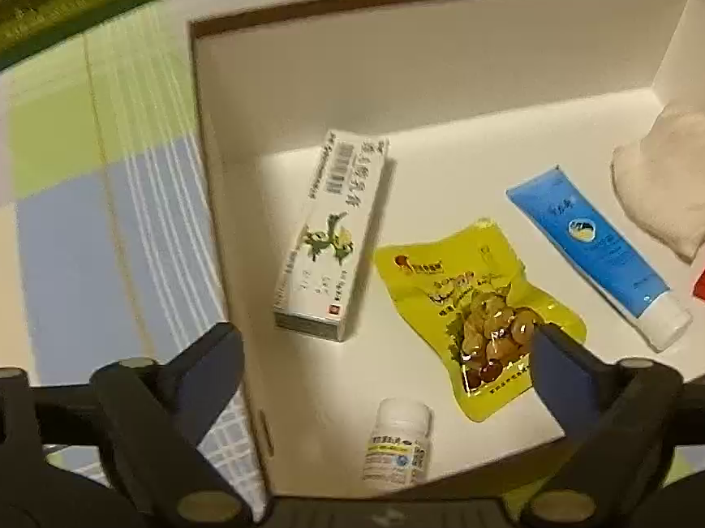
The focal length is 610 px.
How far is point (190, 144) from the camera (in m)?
0.399
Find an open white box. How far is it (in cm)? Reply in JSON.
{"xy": [445, 60], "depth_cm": 37.2}
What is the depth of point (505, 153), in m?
0.408
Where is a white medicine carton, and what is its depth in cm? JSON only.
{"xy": [333, 233], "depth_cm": 32.9}
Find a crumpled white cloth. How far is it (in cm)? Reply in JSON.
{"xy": [676, 174], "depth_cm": 35.7}
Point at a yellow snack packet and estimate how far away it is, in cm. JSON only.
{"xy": [480, 311], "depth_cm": 31.6}
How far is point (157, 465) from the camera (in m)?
0.066
